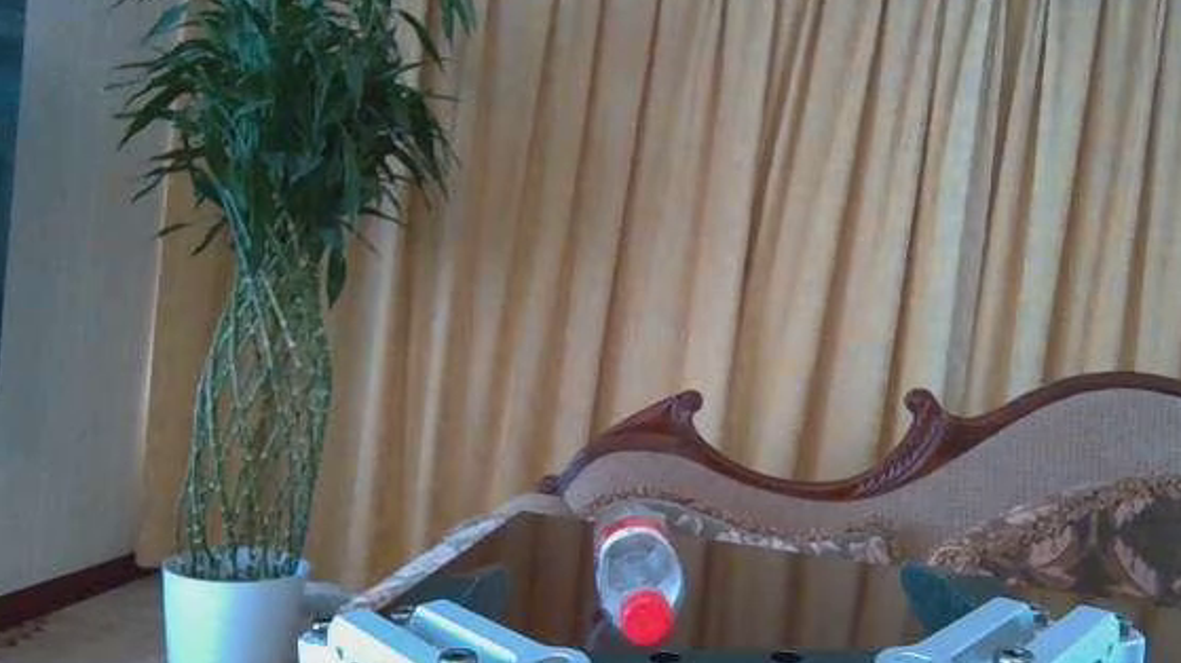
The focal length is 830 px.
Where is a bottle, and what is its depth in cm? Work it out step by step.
Position in the image: (649, 566)
Edges: (596, 577), (680, 573)
Apparent span = √((680 - 596)² + (577 - 573)²) = 84 px
Real span ≈ 6.2 cm
Depth = focal length × real span / apparent span = 830 × 6.2 / 84 = 61.3 cm
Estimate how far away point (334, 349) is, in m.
2.63
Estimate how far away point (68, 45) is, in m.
2.23
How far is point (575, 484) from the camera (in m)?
2.03
